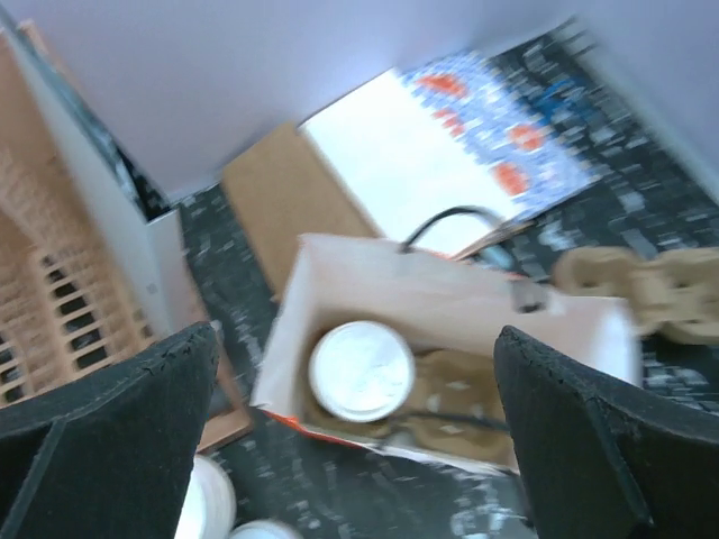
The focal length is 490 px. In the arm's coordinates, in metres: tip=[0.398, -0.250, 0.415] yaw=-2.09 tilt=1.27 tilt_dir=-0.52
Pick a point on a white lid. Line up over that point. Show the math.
White lid: at (362, 358)
Where the gripper would land: (348, 432)
Offset right in the picture ≈ 0.011 m
Offset up in the picture ≈ 0.057 m
Picture right, in the arm's axes = (cos(yaw), sin(yaw)) = (cos(-2.09), sin(-2.09)) = (-0.496, -0.868)
Picture up, in the arm's axes = (-sin(yaw), cos(yaw)) = (0.868, -0.496)
Move = offset right × picture right + offset up × picture up = 0.011 × (-0.496, -0.868) + 0.057 × (0.868, -0.496) = (0.044, -0.038) m
Target = tip + move = (0.398, -0.250) + (0.044, -0.038) = (0.442, -0.288) m
Distance to move = √(0.044² + (-0.038)²) = 0.058 m
Already lined up (within 0.02 m)? 0.058 ≥ 0.02, so no
